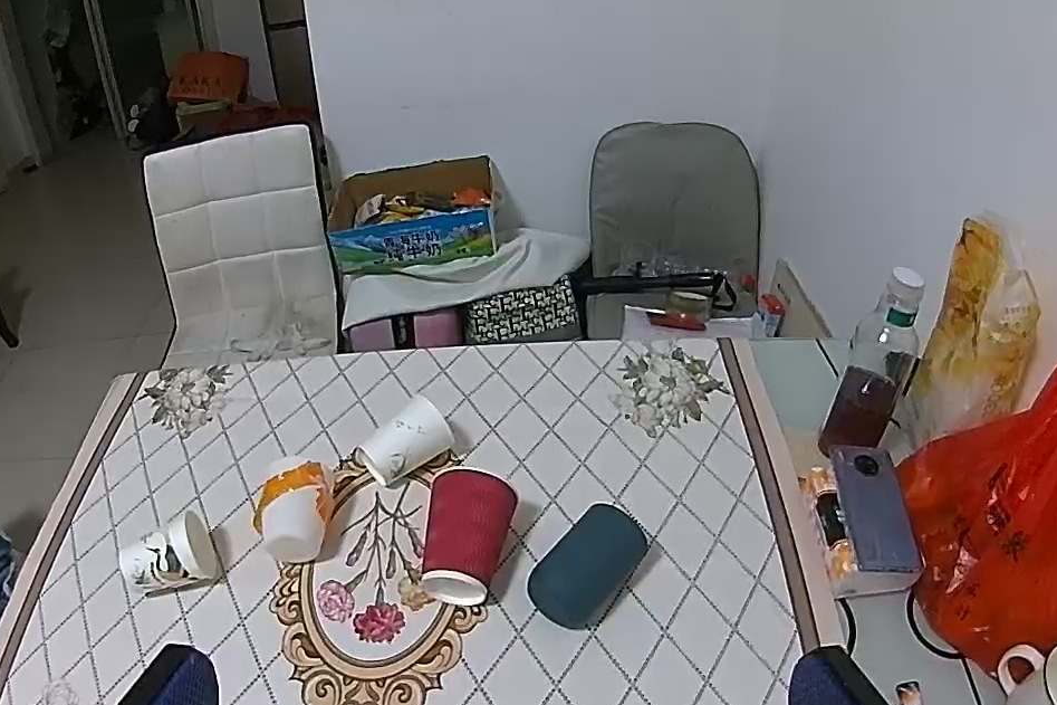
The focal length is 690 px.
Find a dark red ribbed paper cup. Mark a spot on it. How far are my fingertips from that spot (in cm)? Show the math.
Where the fingertips would meet: at (506, 646), depth ≈ 12.9 cm
Dark red ribbed paper cup: at (467, 507), depth ≈ 65.6 cm
Ahead = object depth - fingertip depth = 65.6 - 12.9 = 52.7 cm
Right of the fingertips ≈ -3.3 cm
Down from the fingertips ≈ 1.2 cm
Total distance = sqrt(ahead^2 + right^2 + down^2) = sqrt(52.7^2 + (-3.3)^2 + 1.2^2) = 52.8 cm
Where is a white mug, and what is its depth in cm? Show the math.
Pixel: (418, 432)
Opposite edges: (369, 470), (442, 416)
Apparent size = sqrt((442 - 369)^2 + (470 - 416)^2) = 91 px
Actual size ≈ 10.0 cm
Distance = focal length * actual size / apparent size = 690 * 10.0 / 91 = 75.8 cm
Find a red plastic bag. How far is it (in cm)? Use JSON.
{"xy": [1007, 497], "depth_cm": 52.2}
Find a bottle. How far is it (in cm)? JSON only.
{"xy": [883, 352], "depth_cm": 67.2}
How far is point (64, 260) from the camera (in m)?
2.846
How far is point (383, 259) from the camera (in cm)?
142.7
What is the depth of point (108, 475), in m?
0.801
